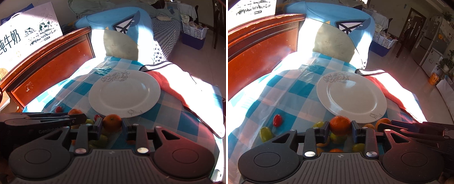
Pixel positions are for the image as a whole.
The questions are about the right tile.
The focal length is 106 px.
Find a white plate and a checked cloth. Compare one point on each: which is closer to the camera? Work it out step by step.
White plate: pixel (352, 97), depth ≈ 29.0 cm
Checked cloth: pixel (295, 90), depth ≈ 26.1 cm
Compare the depths: 26.1 < 29.0
Closer to the camera: checked cloth
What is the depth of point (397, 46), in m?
2.535
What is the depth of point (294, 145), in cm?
7.7
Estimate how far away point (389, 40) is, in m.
1.366
